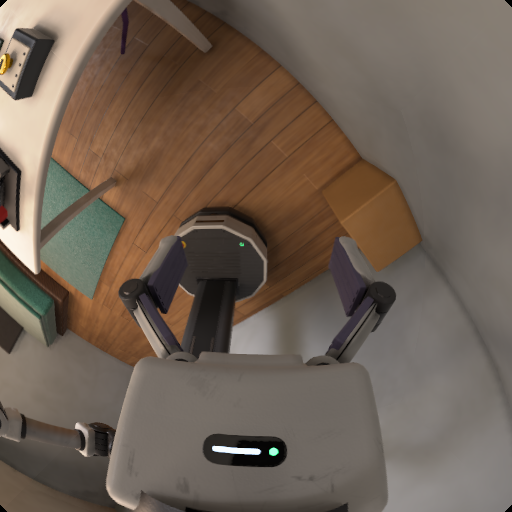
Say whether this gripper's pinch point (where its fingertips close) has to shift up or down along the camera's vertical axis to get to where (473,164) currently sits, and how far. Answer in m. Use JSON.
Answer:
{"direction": "up", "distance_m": 0.143}

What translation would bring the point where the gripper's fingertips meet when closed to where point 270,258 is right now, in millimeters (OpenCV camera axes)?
(93, 20, 1258)

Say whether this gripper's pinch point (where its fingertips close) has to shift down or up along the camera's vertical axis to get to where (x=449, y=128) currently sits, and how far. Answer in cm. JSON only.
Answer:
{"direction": "up", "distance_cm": 19.8}

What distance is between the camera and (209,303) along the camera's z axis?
103.0 cm

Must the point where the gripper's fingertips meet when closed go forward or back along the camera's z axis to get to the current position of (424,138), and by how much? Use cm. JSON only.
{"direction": "forward", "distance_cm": 15.8}

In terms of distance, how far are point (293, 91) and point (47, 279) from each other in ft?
9.296

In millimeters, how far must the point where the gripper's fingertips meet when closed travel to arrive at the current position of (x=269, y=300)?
1564

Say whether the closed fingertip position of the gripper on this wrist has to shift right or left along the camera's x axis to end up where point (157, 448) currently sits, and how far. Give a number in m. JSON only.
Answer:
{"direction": "left", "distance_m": 0.024}

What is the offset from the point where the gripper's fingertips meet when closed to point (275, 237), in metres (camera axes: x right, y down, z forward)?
(0.117, -0.108, 1.156)

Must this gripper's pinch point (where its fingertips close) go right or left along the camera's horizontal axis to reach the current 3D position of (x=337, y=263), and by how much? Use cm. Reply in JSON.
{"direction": "right", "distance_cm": 4.8}

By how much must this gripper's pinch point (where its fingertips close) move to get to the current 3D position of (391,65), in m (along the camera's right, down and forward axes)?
(0.221, -0.309, 0.065)

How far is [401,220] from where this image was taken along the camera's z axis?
0.791 m

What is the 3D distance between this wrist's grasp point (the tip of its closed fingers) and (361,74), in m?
0.482

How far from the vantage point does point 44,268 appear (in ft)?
5.195

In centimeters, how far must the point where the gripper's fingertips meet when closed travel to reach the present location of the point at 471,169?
39.0

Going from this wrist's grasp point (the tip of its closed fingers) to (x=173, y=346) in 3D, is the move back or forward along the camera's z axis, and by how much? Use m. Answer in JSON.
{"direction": "back", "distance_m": 0.059}

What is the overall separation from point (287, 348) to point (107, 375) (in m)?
3.247

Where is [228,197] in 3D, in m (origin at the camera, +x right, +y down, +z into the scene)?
(-0.150, -0.319, 1.138)

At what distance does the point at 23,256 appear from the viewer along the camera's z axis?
47.6cm

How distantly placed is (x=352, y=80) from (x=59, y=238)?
85.39 inches
